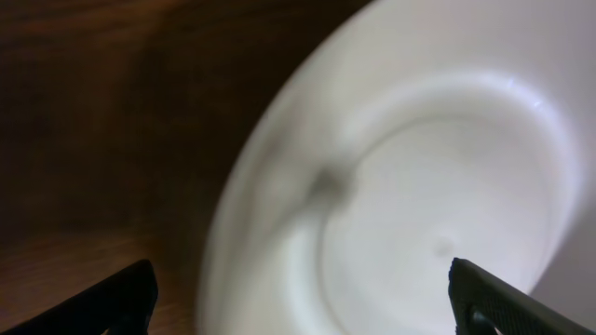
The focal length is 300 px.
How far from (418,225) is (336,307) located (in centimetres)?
5.1

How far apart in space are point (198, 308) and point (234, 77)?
0.301ft

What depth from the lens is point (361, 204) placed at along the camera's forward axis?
5.00 inches

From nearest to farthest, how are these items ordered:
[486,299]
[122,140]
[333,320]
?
[486,299] < [122,140] < [333,320]

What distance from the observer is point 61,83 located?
100 mm

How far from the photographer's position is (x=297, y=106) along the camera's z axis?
11.7 centimetres

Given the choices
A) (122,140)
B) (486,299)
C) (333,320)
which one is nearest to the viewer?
(486,299)

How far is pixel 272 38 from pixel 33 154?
92mm

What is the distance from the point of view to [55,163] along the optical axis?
0.104m

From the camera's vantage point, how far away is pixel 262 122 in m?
0.115

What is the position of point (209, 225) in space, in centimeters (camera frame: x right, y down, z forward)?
(-3.3, 2.3, 11.7)

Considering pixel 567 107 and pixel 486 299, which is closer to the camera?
pixel 486 299

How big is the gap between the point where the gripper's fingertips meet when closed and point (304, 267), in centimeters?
3.2

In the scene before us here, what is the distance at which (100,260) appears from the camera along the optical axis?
11.1 centimetres

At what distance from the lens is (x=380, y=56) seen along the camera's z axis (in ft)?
0.393

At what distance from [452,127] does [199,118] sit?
10.5 centimetres

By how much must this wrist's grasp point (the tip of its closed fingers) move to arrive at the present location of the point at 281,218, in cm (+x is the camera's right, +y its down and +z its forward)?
(-0.5, -1.4, 2.7)

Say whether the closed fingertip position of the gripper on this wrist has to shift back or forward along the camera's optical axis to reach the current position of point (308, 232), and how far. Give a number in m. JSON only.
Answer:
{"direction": "forward", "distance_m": 0.030}

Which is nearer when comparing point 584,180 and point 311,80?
point 311,80

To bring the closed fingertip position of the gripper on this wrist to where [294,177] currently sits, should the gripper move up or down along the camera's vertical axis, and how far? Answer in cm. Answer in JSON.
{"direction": "up", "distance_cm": 3.1}

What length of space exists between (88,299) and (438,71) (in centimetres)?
14.0

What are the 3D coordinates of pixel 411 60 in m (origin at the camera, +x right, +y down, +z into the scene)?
(0.047, -0.043, 0.123)

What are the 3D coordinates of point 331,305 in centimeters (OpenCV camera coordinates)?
(1.6, 6.1, 13.1)

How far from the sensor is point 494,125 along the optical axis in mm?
134

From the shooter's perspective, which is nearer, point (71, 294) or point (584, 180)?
point (71, 294)

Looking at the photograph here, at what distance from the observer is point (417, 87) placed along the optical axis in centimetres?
12.5
